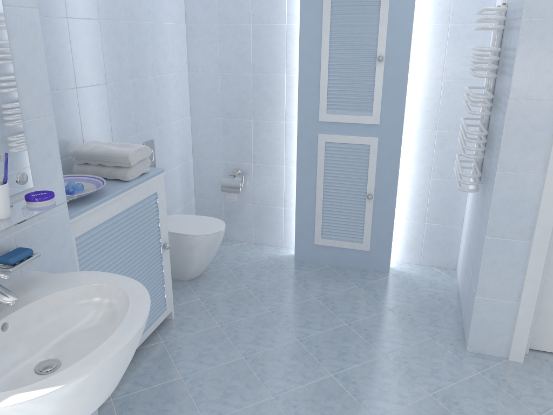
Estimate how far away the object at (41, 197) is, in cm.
147.2
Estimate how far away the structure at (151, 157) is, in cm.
318.0
